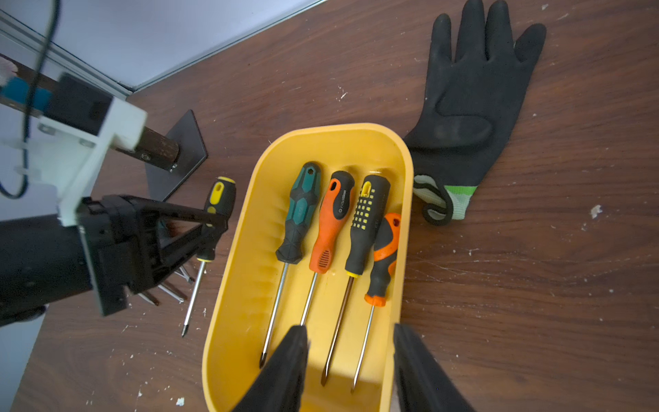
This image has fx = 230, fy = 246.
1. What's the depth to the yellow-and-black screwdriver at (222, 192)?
Approximately 0.247m.
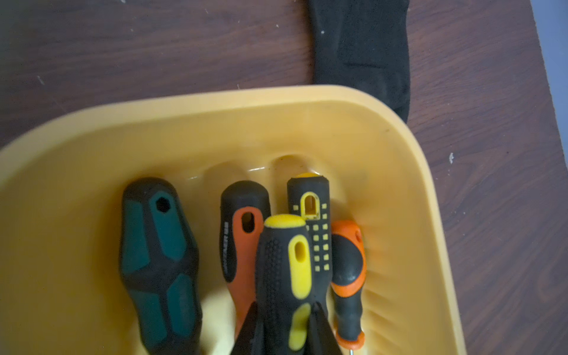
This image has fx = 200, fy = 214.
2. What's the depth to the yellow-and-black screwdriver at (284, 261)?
Approximately 0.073m.
